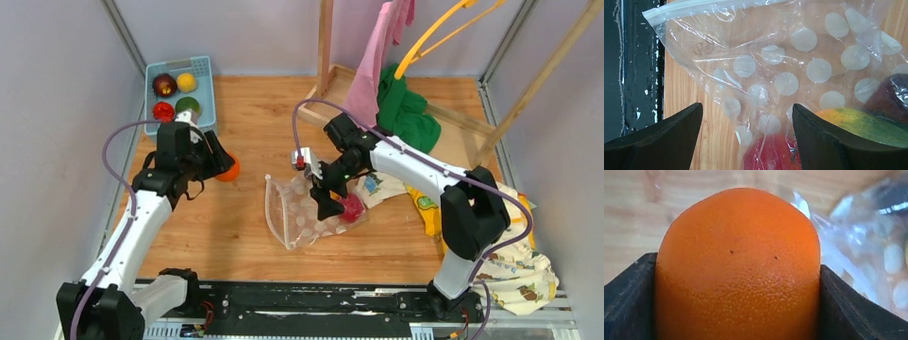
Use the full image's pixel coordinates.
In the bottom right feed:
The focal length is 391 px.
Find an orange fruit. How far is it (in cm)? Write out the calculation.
Pixel: (737, 293)
Edge pixels: (655, 297), (818, 297)
Apparent size = 818 - 655 = 163 px
True size: about 5.1 cm
Depth = focal length * true size / apparent size = 391 * 5.1 / 163 = 12.2 cm
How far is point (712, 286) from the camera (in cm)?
11.3
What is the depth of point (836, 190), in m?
0.356
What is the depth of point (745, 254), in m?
0.114
